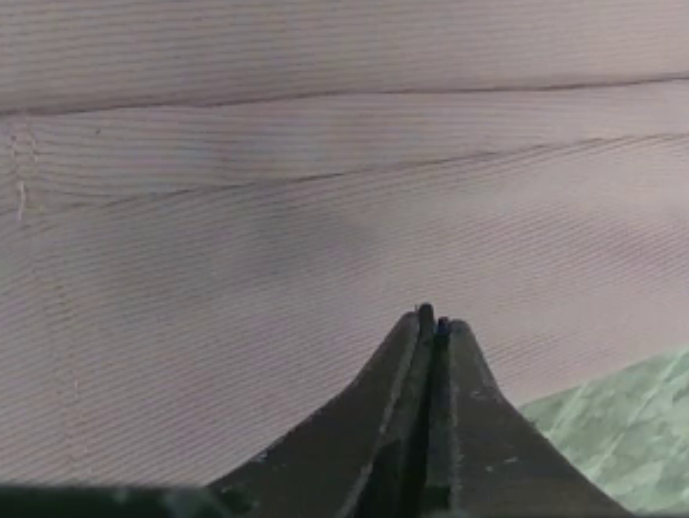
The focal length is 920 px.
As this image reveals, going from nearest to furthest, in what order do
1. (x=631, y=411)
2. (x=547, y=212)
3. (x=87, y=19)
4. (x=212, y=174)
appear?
(x=87, y=19) < (x=212, y=174) < (x=547, y=212) < (x=631, y=411)

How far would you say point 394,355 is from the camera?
0.122 m

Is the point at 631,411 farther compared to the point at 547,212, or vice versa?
the point at 631,411

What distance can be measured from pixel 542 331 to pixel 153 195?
0.359 ft

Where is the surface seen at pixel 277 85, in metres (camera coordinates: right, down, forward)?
(-0.012, -0.033, 0.175)

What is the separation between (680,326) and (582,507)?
20.1 centimetres

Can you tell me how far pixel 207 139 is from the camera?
17.3 cm

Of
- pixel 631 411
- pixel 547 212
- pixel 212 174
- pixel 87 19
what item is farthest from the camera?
pixel 631 411

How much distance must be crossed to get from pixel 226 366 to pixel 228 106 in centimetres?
5.7

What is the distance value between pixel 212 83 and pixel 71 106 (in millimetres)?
24

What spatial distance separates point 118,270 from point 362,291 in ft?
0.173

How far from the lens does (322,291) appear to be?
200mm

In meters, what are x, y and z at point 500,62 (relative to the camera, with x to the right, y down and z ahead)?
(0.033, -0.042, 0.192)

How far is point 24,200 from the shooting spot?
164 millimetres

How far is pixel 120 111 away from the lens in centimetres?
16.4

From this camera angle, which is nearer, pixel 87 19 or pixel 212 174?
pixel 87 19

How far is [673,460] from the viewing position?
29.1 centimetres

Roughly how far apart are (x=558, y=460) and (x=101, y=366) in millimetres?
119

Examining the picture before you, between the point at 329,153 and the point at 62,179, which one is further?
the point at 329,153

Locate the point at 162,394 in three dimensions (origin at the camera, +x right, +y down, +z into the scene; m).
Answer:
(-0.036, 0.027, 0.194)

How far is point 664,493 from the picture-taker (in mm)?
297

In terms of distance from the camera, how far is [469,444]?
9.1cm

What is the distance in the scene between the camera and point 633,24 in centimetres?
20.2
